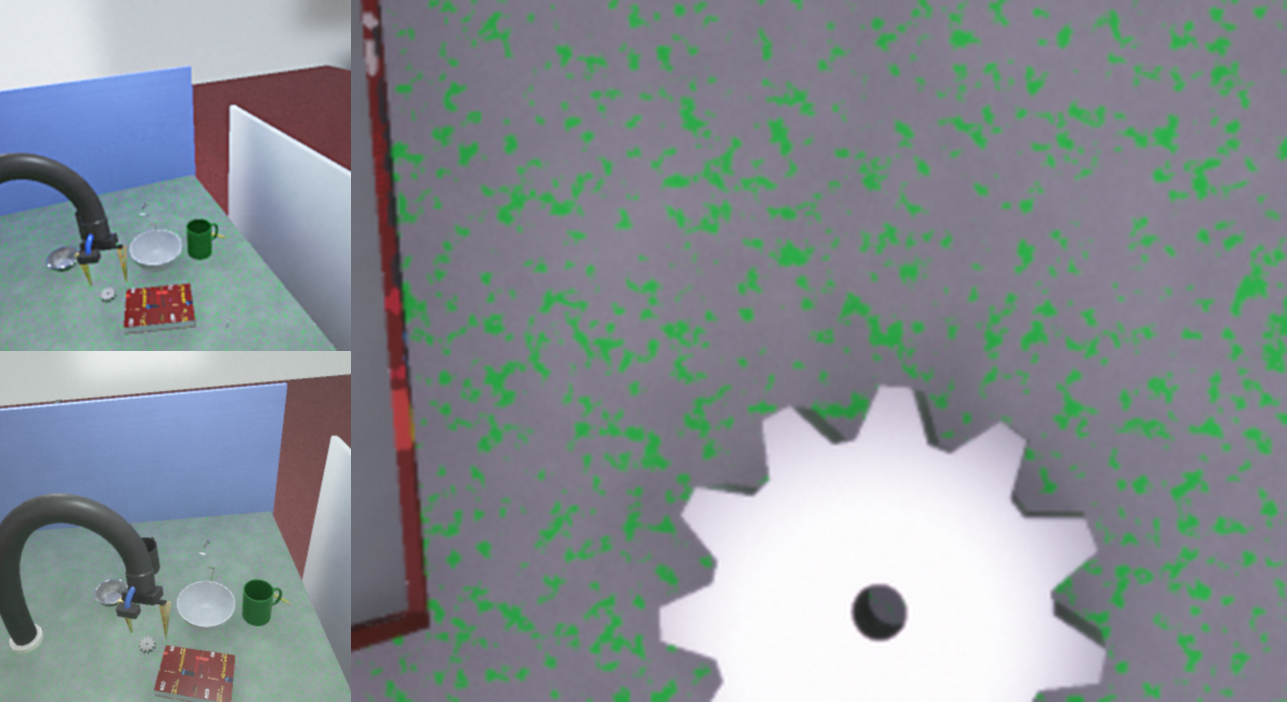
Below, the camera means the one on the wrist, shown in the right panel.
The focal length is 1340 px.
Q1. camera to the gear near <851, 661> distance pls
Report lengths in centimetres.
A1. 14.0 cm

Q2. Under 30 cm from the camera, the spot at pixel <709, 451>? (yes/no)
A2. yes

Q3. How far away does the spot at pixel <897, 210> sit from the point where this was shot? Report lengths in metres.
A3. 0.155 m

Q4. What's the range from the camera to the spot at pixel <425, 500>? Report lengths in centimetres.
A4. 16.4 cm

